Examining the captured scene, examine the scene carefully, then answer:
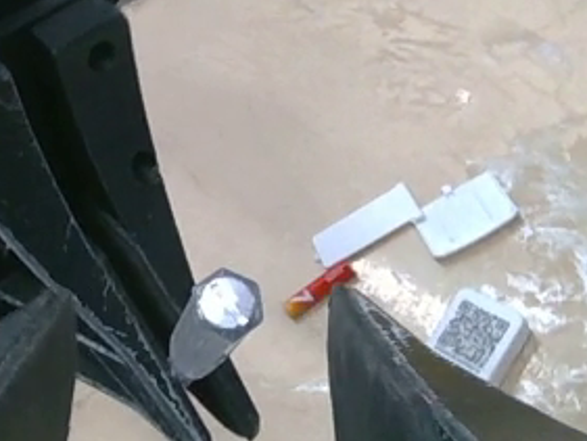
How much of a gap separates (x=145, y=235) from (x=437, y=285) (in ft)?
0.843

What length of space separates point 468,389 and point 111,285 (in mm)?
121

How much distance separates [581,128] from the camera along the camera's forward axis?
1.463ft

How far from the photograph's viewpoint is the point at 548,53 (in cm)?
47.3

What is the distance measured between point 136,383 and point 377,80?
1.103 feet

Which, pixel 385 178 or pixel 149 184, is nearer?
pixel 149 184

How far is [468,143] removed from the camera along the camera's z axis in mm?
467

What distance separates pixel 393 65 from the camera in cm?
51.0

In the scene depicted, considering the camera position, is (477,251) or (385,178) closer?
(477,251)

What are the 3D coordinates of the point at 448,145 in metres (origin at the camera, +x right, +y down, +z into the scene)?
(0.085, -0.042, 0.472)

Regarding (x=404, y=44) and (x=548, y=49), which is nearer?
(x=548, y=49)

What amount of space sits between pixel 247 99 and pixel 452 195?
16.1cm

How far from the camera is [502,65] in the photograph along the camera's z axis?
481mm

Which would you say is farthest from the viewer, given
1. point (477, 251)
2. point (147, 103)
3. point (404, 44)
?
point (147, 103)

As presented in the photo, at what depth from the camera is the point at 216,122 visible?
0.548 meters

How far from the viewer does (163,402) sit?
0.696 feet

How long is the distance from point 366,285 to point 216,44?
0.223 metres

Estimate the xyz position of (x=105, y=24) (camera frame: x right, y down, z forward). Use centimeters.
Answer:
(-4.4, -4.6, 18.8)

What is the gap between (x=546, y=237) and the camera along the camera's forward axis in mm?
428

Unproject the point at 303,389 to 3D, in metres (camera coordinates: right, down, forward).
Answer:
(0.005, 0.090, 0.443)

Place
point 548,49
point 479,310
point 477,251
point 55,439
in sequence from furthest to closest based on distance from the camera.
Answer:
point 548,49 > point 477,251 > point 479,310 > point 55,439

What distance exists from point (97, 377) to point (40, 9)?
105 millimetres

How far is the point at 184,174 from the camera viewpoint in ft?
1.769
